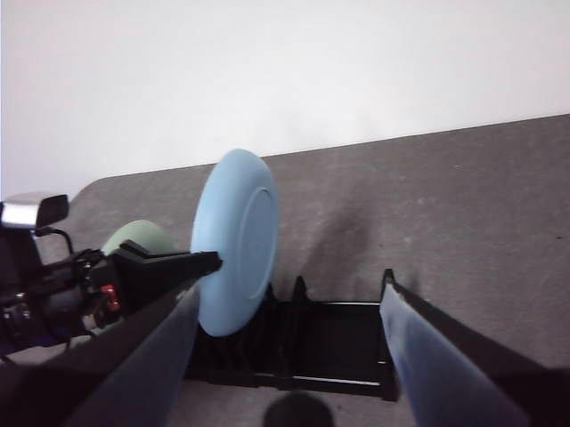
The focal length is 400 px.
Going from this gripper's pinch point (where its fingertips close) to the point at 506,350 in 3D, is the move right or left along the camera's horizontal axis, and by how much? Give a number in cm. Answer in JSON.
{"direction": "right", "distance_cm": 4.7}

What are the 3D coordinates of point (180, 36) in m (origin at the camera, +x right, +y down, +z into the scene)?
(-0.217, -0.341, 0.782)

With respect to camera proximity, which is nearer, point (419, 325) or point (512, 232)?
point (419, 325)

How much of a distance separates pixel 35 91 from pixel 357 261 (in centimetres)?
85.6

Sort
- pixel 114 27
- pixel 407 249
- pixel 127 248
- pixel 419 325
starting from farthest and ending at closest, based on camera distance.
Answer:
pixel 114 27, pixel 407 249, pixel 127 248, pixel 419 325

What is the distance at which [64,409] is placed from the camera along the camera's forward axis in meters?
0.06

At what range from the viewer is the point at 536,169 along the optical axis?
62.0 cm

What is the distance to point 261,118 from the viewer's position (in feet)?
2.81

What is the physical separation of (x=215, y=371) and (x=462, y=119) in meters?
0.61

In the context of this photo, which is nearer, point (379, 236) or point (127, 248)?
point (127, 248)

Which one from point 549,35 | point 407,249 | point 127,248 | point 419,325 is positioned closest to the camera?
point 419,325

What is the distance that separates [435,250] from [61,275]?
0.45m

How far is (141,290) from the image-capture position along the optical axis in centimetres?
33.7

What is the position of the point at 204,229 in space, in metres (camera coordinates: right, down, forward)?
(-0.079, 0.015, 0.362)

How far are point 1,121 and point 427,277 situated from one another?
1085 millimetres

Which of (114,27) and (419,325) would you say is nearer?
(419,325)

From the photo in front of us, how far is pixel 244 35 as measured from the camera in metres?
0.75

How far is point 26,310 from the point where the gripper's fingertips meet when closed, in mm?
287

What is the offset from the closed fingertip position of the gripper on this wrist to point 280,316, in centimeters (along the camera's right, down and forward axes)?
(-1.6, 11.4, 40.6)

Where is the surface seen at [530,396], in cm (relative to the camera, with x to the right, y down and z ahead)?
(3.9, 3.0, 6.5)

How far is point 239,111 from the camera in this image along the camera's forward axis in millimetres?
856

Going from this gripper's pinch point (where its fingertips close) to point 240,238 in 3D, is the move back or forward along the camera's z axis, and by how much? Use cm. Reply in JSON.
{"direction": "forward", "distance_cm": 24.7}

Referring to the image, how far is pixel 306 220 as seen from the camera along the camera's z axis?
697 millimetres

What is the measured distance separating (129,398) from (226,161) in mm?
324

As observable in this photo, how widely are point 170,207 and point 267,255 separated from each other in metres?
0.47

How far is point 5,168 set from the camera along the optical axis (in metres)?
1.13

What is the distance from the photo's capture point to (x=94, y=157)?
1.04m
